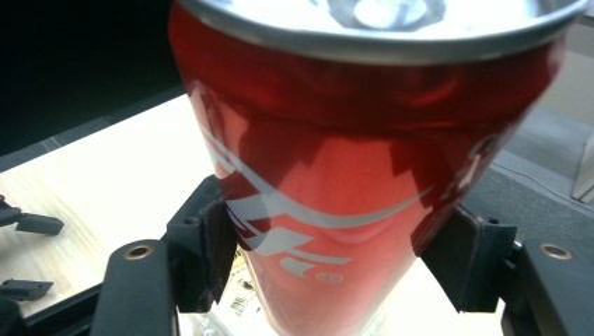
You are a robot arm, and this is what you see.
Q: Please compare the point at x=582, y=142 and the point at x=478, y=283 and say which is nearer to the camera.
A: the point at x=478, y=283
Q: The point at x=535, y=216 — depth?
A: 122.0 centimeters
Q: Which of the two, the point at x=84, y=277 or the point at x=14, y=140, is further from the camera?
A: the point at x=14, y=140
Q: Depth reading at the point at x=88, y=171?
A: 44.3 centimeters
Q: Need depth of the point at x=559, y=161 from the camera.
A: 145.1 centimeters
